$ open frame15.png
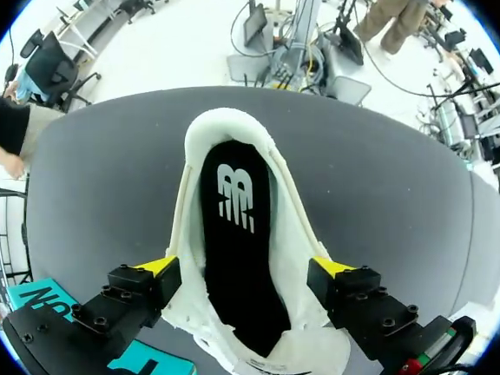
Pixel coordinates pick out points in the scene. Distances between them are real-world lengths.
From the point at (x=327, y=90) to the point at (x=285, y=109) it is 0.858 m.
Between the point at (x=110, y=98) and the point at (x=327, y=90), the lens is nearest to the point at (x=327, y=90).
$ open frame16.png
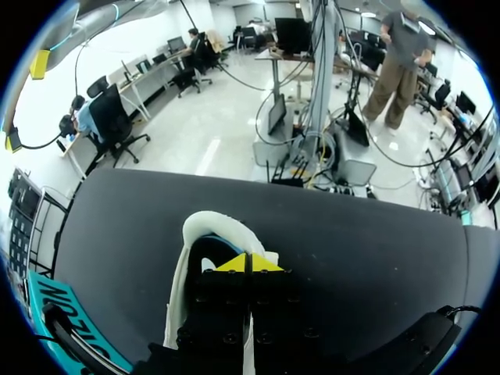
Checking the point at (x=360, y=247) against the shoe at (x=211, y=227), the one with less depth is the shoe at (x=211, y=227).
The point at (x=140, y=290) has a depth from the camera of 0.184 m.
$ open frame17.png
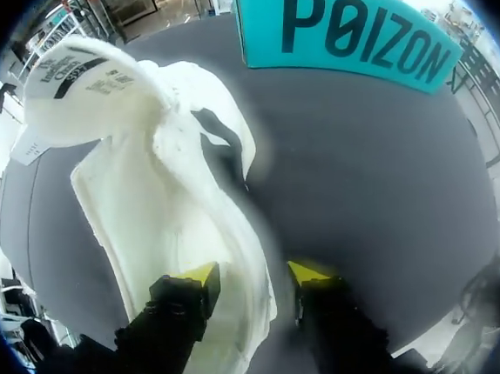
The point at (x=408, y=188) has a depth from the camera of 0.156 m.
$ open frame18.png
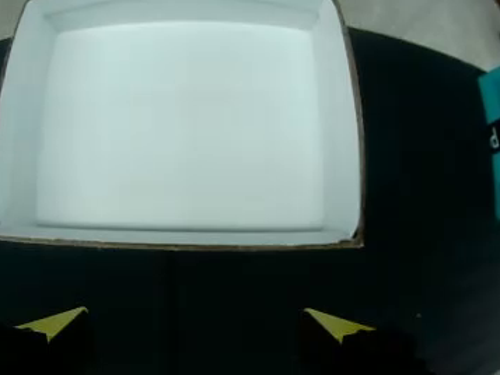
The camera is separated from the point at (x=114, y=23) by 0.333 m.
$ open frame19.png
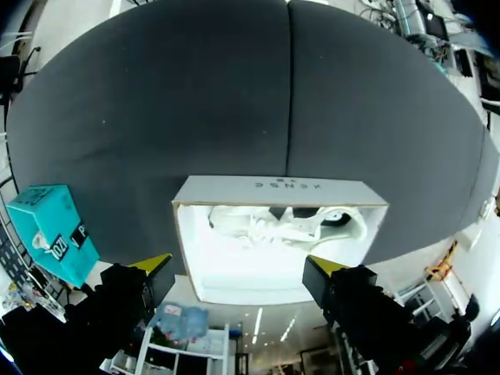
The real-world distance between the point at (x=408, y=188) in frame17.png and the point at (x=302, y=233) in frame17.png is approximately 0.145 m.
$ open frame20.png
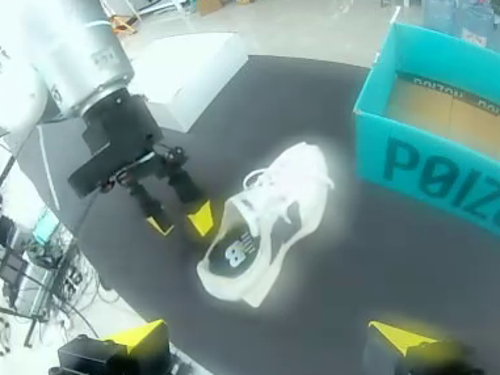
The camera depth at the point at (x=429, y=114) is 0.453 m.
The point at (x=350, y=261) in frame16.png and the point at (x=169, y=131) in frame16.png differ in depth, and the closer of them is the point at (x=350, y=261) in frame16.png.
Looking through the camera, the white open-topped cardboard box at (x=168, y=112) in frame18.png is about 0.344 m away.
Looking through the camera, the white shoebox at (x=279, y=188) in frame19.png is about 0.304 m away.
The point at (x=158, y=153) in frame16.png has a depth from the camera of 1.563 m.
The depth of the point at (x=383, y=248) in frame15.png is 0.183 m.
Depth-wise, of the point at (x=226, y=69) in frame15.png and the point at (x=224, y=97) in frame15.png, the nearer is the point at (x=224, y=97) in frame15.png.
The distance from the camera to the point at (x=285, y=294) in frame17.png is 0.127 m.
